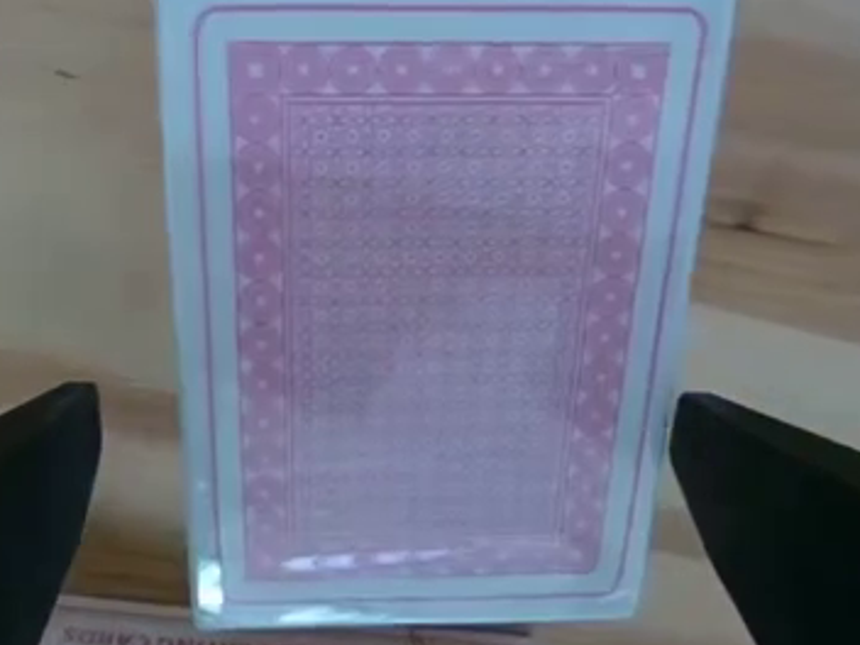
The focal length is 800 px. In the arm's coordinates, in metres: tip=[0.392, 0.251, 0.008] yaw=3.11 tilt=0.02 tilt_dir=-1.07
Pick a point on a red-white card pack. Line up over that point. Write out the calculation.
Red-white card pack: pixel (443, 282)
Where the gripper would land: (393, 419)
Offset right in the image: about 0.004 m
Offset up in the image: about 0.022 m
Image right, in the arm's axes = (cos(yaw), sin(yaw)) = (cos(3.11), sin(3.11)) = (-1.000, 0.032)
Image up, in the arm's axes = (-sin(yaw), cos(yaw)) = (-0.032, -1.000)
Move = offset right * image right + offset up * image up = 0.004 * (-1.000, 0.032) + 0.022 * (-0.032, -1.000) = (-0.005, -0.022) m
Goal = tip + move = (0.392, 0.251) + (-0.005, -0.022) = (0.387, 0.229) m
Length of the move = sqrt((-0.005)^2 + (-0.022)^2) = 0.023 m
Lined up to begin with (within 0.02 m)? 0.023 >= 0.02, so no
